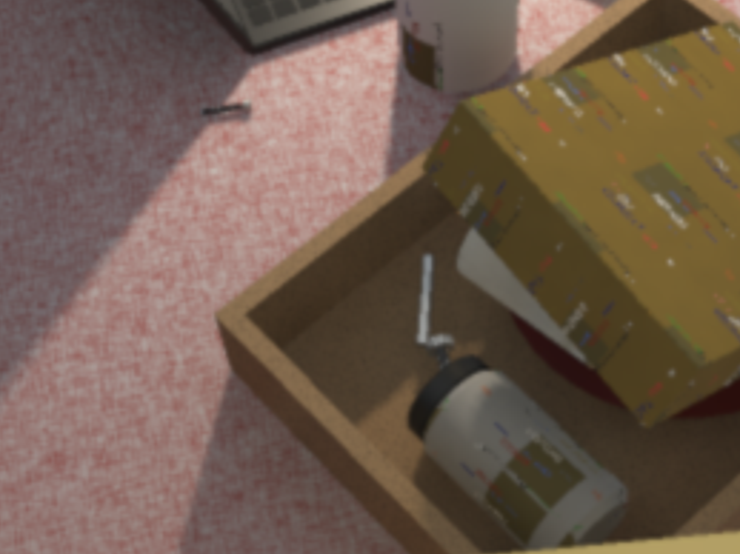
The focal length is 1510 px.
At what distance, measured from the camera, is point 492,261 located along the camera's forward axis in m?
0.92

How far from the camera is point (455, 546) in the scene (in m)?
0.84

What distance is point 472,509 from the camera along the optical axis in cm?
92.7

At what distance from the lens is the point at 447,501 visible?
931mm

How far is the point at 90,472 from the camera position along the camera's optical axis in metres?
0.96

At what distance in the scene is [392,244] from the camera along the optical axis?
1.01 m

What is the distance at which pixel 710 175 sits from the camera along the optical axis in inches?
34.45

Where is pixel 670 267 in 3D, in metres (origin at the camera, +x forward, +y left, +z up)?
(0.806, -0.159, 0.005)

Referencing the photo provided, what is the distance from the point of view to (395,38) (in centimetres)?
112.3

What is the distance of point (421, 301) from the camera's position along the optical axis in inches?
38.38

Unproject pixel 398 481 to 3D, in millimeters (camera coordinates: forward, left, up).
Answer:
(862, -16, -117)
